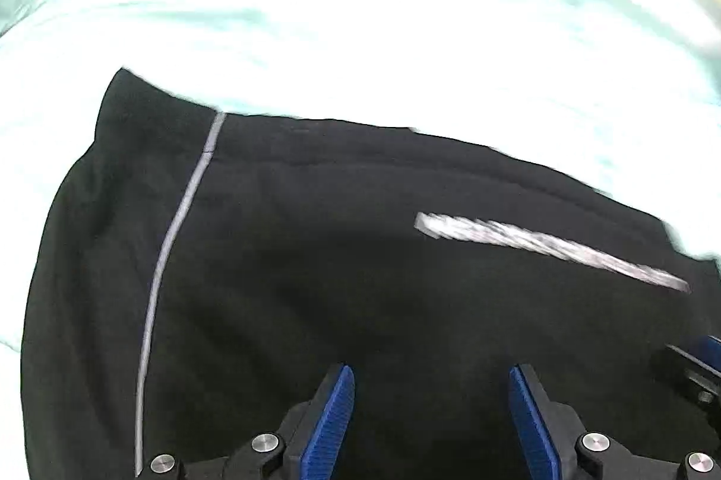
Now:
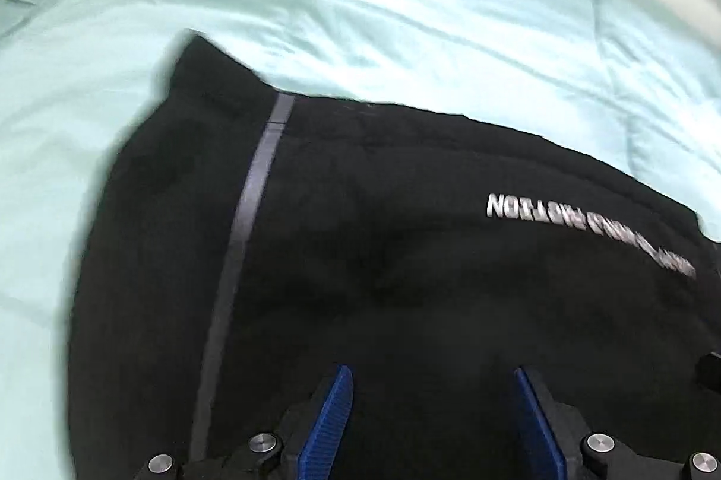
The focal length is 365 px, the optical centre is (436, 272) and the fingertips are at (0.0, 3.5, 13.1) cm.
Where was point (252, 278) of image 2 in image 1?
[181, 309]
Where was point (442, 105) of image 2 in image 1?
[387, 119]
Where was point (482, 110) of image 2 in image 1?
[436, 122]
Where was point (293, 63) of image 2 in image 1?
[245, 78]
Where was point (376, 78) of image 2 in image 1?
[327, 90]
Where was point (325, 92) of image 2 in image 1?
[265, 110]
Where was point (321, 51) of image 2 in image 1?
[273, 66]
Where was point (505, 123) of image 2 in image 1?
[453, 135]
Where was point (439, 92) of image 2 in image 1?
[390, 104]
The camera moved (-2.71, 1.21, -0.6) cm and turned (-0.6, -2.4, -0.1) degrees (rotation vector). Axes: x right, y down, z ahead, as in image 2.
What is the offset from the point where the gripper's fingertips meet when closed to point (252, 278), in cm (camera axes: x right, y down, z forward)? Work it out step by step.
In image 1: (181, 309)
Lens distortion: too large to triangulate
Depth by eye ≈ 15.0 cm
Right of the camera ≈ -8.3 cm
Down from the camera ≈ 0.3 cm
Offset = (right, down, depth) − fingertips = (-8.3, 0.3, 15.0) − (0.0, 3.5, 13.1) = (-8.3, -3.2, 1.9) cm
Between the fingers? no
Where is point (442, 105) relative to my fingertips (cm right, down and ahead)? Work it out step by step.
In image 1: (387, 119)
Lens distortion: too large to triangulate
Depth by eye ≈ 27.1 cm
Right of the camera ≈ 0.4 cm
Down from the camera ≈ -13.4 cm
Offset = (right, down, depth) − fingertips = (0.4, -13.4, 27.1) − (0.0, 3.5, 13.1) = (0.4, -16.9, 14.0) cm
Between the fingers? no
